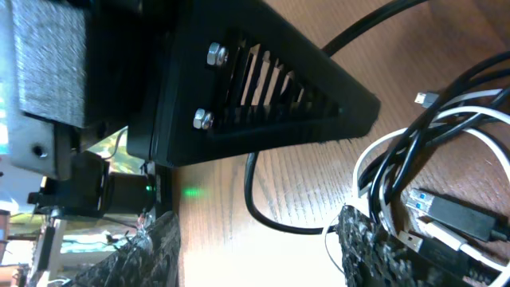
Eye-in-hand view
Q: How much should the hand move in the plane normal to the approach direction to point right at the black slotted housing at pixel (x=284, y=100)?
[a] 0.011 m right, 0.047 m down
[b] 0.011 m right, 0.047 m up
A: [b] 0.011 m right, 0.047 m up
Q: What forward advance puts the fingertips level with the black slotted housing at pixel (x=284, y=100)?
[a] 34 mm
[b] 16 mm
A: [b] 16 mm
